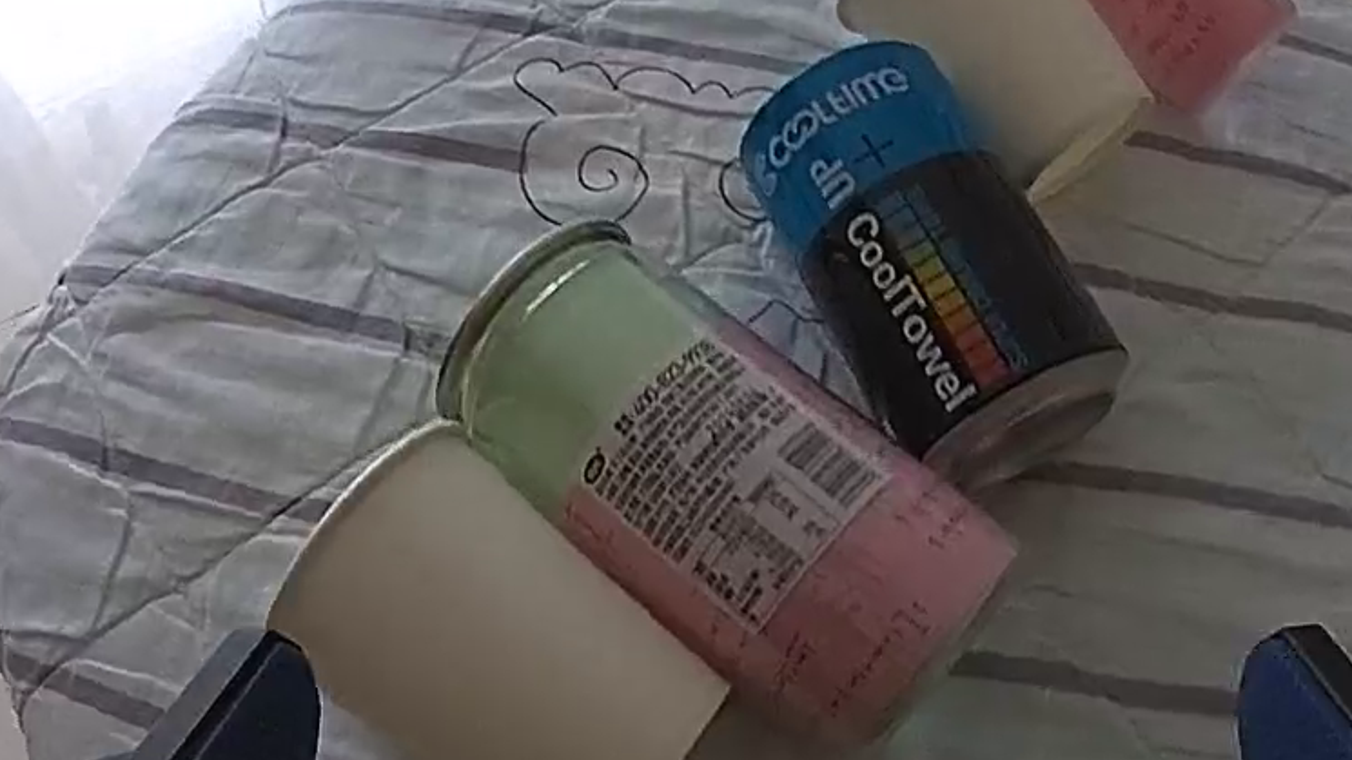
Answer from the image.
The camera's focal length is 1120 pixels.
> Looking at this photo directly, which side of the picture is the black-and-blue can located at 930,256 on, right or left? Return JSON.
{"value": "right"}
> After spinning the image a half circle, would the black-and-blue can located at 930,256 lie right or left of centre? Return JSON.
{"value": "left"}
